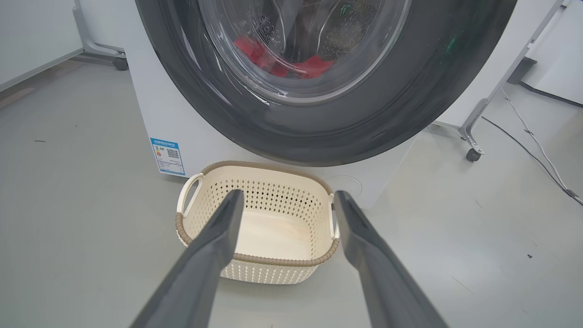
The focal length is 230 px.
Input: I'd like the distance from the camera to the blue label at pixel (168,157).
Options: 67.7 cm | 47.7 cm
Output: 47.7 cm
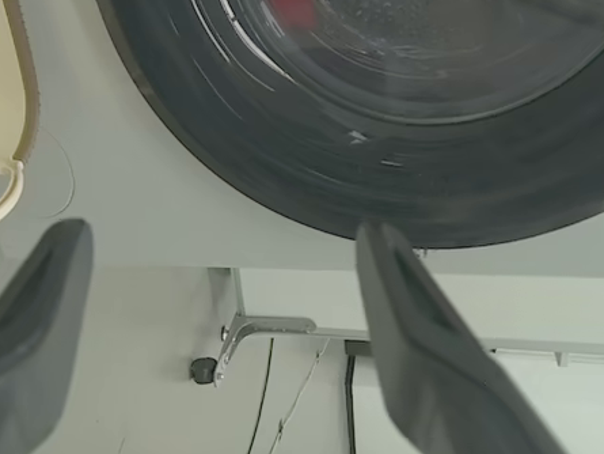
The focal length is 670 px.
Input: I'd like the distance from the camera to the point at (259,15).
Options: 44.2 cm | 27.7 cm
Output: 44.2 cm
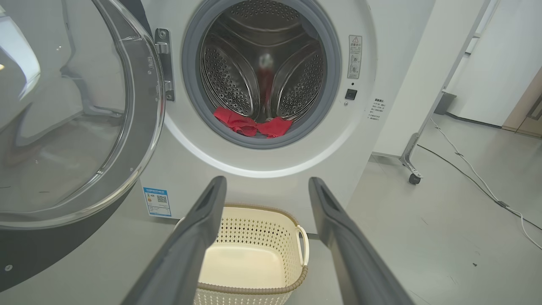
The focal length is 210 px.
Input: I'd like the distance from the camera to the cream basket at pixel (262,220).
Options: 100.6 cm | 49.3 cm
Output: 49.3 cm
